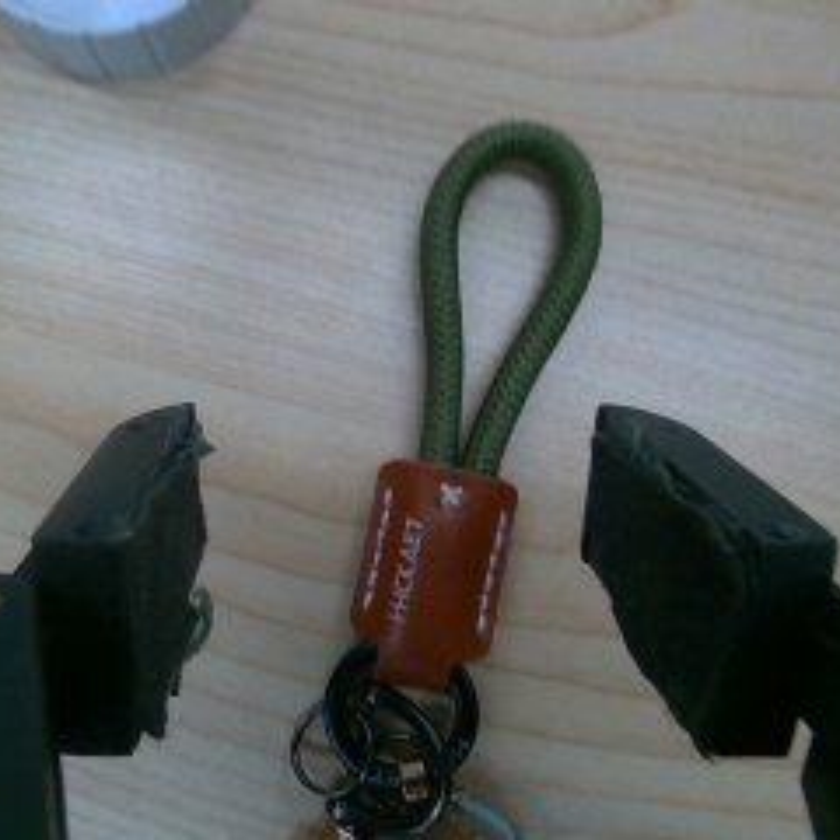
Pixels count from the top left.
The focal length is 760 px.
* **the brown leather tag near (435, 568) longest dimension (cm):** 3.8
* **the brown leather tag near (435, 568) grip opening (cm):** 2.4
